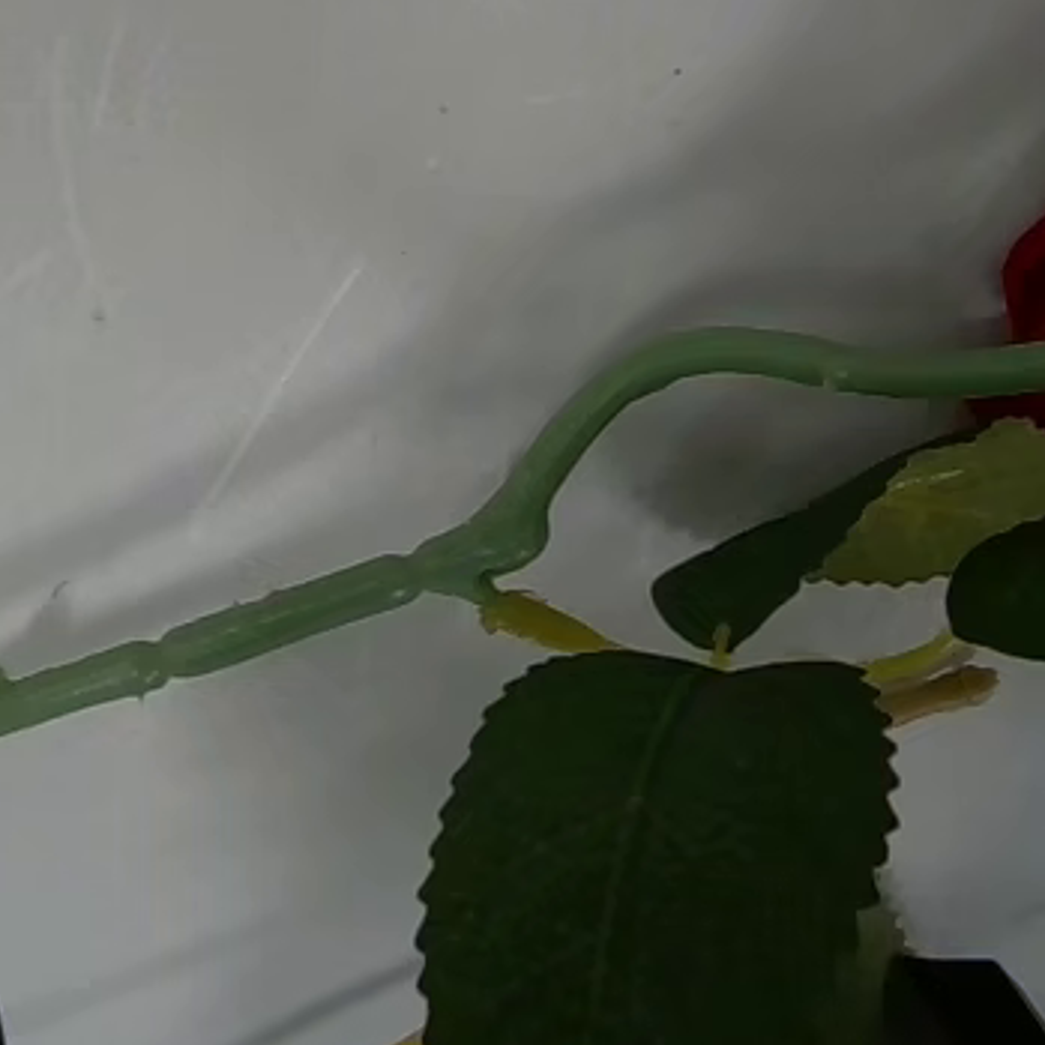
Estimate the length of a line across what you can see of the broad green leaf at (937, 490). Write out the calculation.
Real size ≈ 1.1 cm
Edges: (918, 453), (968, 548)
Size in the image = √((968 − 918)² + (548 − 453)²) = 107 px
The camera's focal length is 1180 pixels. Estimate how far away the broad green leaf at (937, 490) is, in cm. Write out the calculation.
Distance from the camera = focal length × real size / size in the image = 1180 × 1.1 / 107 = 12.1 cm
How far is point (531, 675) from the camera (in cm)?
10.5
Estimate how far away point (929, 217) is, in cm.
11.9
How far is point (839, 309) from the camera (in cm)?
12.3
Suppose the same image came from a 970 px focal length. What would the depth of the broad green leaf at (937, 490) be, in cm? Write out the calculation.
Distance from the camera = focal length × real size / size in the image = 970 × 1.1 / 107 = 10.0 cm
